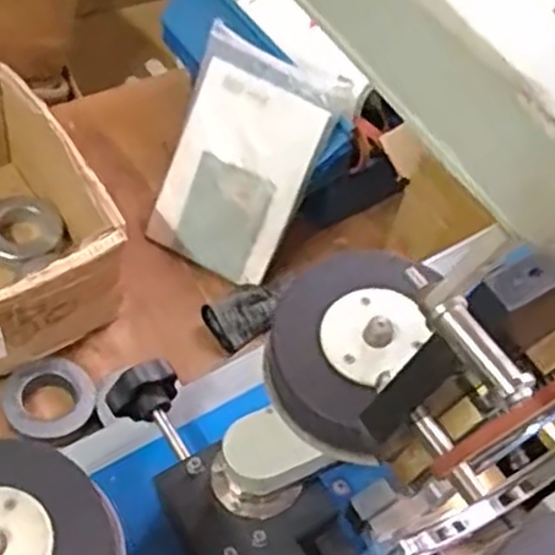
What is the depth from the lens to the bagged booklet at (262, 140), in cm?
104.0
